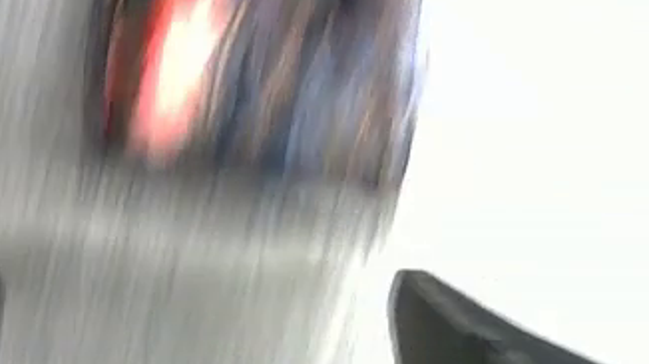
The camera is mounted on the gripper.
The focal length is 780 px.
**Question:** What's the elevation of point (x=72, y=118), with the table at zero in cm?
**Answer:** Approx. 0.0 centimeters

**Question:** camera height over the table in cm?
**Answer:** Approx. 14.7 centimeters

